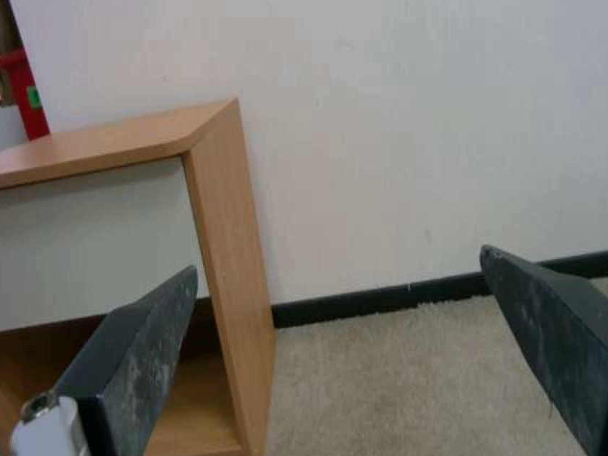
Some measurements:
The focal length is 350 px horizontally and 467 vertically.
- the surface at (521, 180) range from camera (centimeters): 80.9
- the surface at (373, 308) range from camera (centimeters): 91.2
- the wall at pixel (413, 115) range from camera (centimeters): 76.7
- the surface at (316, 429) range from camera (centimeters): 67.4
